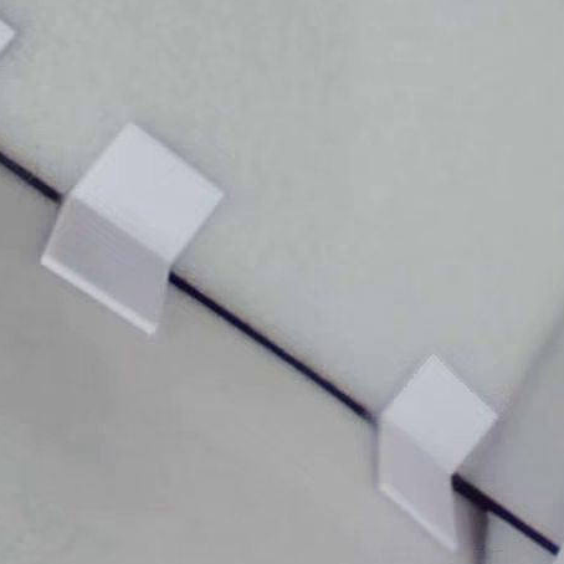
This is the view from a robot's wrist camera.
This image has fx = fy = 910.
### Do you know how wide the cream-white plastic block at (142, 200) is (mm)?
75

